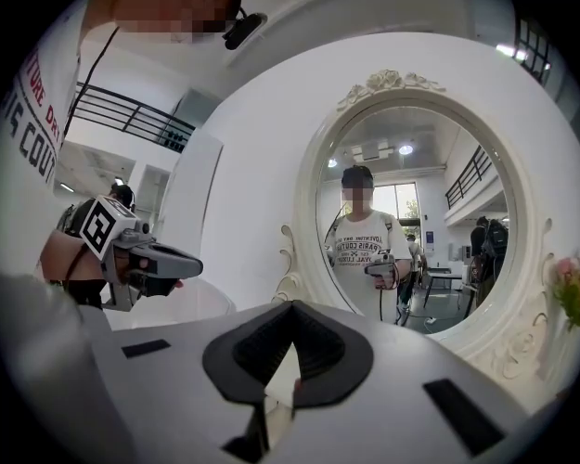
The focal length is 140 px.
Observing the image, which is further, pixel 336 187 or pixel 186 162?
pixel 186 162

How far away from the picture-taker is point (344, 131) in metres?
0.331

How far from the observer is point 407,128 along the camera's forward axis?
243 millimetres

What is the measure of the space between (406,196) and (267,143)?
23.18 inches

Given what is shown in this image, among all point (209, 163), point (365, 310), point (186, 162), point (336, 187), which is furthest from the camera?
point (209, 163)

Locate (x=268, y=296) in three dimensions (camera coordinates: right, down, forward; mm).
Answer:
(-69, 208, 425)

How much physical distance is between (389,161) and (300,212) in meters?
0.252

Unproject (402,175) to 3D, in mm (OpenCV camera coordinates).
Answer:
(254, -128, 254)

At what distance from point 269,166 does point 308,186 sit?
0.281 m

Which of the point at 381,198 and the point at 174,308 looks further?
the point at 174,308

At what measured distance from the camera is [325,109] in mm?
401

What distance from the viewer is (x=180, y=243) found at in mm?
772

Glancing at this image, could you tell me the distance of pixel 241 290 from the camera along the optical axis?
517mm

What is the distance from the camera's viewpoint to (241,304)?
0.505 metres

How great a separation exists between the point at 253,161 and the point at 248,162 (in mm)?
54

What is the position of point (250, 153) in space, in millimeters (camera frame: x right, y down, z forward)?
(-210, -410, 664)

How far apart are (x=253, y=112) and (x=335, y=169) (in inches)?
34.60

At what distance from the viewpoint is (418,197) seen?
22.9 cm

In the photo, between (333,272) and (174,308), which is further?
(174,308)

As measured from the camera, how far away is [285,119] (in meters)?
0.535

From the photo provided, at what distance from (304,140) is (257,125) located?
45.8cm

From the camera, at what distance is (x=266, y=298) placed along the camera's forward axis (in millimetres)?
427

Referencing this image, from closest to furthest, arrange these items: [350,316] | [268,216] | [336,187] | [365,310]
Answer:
[350,316] → [365,310] → [336,187] → [268,216]
